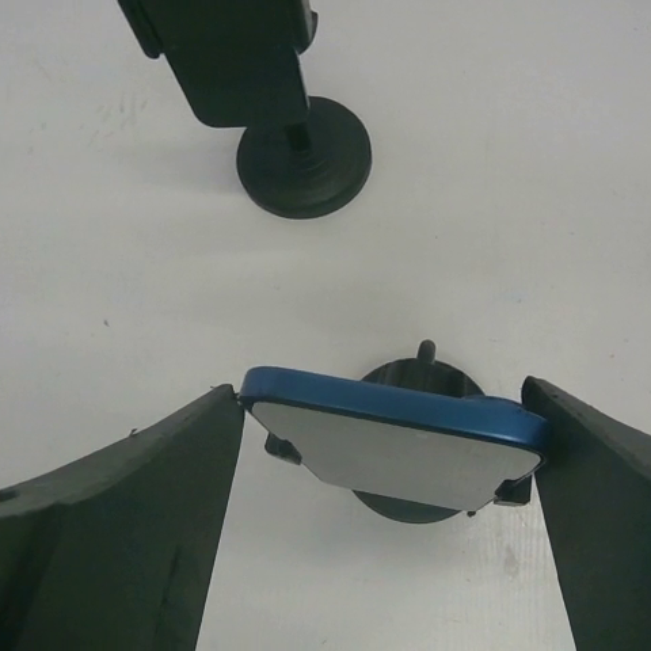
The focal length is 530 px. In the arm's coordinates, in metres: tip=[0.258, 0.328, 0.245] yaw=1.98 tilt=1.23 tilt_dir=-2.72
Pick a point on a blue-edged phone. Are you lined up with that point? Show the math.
Blue-edged phone: pixel (391, 440)
Where the gripper would land if lowered straight down: (380, 395)
Offset right in the image ≈ 0.002 m
Offset up in the image ≈ -0.012 m
Image right, in the arm's axes = (cos(yaw), sin(yaw)) = (cos(1.98), sin(1.98)) = (-0.398, 0.917)
Image up, in the arm's axes = (-sin(yaw), cos(yaw)) = (-0.917, -0.398)
Move = offset right · image right + offset up · image up = 0.002 · (-0.398, 0.917) + (-0.012) · (-0.917, -0.398) = (0.010, 0.007) m
Target = tip + move = (0.258, 0.328) + (0.010, 0.007) = (0.268, 0.335) m
Length of the move = √(0.010² + 0.007²) = 0.012 m
Lined up (within 0.02 m)? 0.012 < 0.02, so yes
